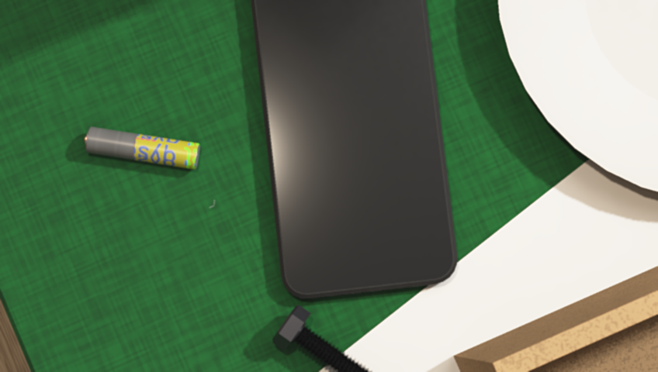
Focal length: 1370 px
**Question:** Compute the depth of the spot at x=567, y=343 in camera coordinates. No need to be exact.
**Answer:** Estimated at 426 millimetres.

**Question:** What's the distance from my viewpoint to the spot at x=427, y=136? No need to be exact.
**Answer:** Maybe 545 millimetres.

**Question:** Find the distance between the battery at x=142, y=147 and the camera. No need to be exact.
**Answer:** 541 millimetres.

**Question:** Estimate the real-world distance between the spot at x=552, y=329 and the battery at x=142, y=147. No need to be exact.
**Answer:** Straight line: 183 millimetres.

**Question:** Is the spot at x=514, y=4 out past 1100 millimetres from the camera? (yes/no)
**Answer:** no

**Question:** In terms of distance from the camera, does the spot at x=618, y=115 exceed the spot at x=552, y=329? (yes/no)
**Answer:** yes

